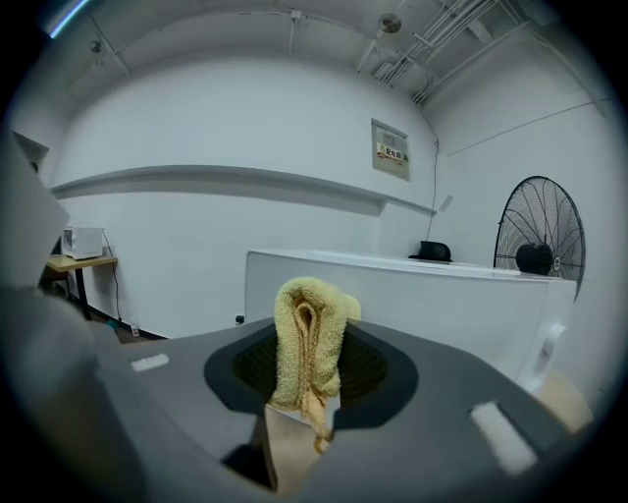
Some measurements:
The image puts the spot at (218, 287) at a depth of 96.1 cm.
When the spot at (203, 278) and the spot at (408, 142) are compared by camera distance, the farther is the spot at (408, 142).
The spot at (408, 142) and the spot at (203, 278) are 220.3 cm apart.
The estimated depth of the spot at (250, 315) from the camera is 16.2 cm.
